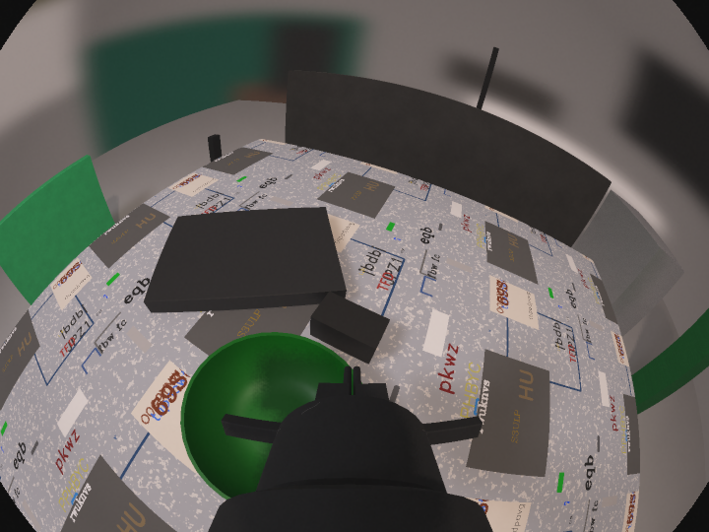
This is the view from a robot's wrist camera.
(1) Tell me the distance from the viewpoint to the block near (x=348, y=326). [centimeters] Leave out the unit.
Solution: 21.7
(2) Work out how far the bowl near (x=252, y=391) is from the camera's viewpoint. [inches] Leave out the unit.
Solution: 7.4
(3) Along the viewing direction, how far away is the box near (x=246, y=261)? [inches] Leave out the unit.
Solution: 10.5
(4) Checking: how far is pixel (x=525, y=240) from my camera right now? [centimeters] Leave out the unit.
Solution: 43.3
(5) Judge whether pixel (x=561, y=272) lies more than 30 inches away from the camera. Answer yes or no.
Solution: No.
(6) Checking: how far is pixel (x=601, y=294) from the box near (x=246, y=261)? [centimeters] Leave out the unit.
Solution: 64.2
